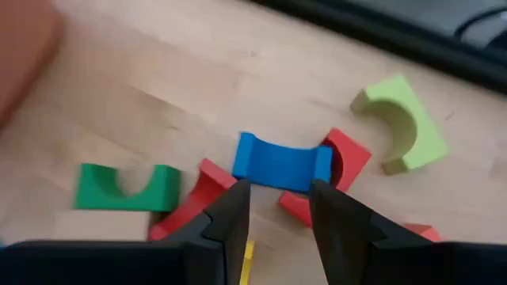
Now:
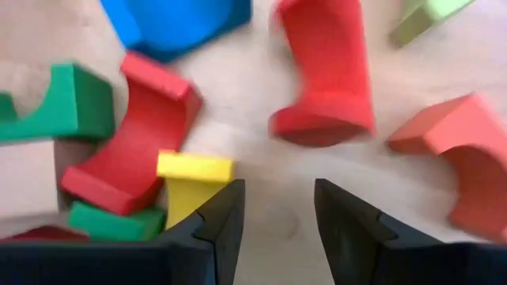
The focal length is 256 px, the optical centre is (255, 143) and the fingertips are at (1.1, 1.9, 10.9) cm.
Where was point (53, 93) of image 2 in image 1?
[152, 184]
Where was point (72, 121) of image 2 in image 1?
[159, 201]
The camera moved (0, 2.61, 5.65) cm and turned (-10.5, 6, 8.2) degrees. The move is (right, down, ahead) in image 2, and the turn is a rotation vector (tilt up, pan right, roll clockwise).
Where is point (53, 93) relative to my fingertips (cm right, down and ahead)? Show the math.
Same point in image 1: (152, 184)
Lens distortion: small
With the camera's turn undone = (152, 184) rotated by (10.5, -6, -8.2) degrees = (125, 154)
Parallax in x = 125 - 53 = 72 px
Pixels from centre = 125 - 255 = -130 px
Depth = (focal length * move right - pixels from centre * move ahead) / parallax = (256 * 0 - (-130) * 5.65) / 72 = (0 - (-734.5)) / 72 = 734.5 / 72 = 10.2 cm
Right of the camera = (x - centre x) * depth / focal length = (53 - 255) * 10.2 / 256 = -8.0 cm
Down from the camera = (y - centre y) * depth / focal length = (93 - 143) * 10.2 / 256 = -2.0 cm
Offset = (right, down, depth) - fingertips = (-8.0, -2.0, 10.2) - (1.1, 1.9, 10.9) = (-9.1, -3.9, -0.7) cm
Between the fingers? no
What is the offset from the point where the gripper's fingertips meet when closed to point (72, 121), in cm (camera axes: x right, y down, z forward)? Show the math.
Same point in image 1: (159, 201)
Lens distortion: small
With the camera's turn undone = (159, 201) rotated by (10.5, -6, -8.2) degrees = (137, 170)
Parallax in x = 137 - 72 = 65 px
Pixels from centre = 137 - 255 = -118 px
Depth = (focal length * move right - pixels from centre * move ahead) / parallax = (256 * 0 - (-118) * 5.65) / 65 = (0 - (-666.7)) / 65 = 666.7 / 65 = 10.3 cm
Right of the camera = (x - centre x) * depth / focal length = (72 - 255) * 10.3 / 256 = -7.4 cm
Down from the camera = (y - centre y) * depth / focal length = (121 - 143) * 10.3 / 256 = -0.9 cm
Offset = (right, down, depth) - fingertips = (-7.4, -0.9, 10.3) - (1.1, 1.9, 10.9) = (-8.5, -2.8, -0.6) cm
Between the fingers? no
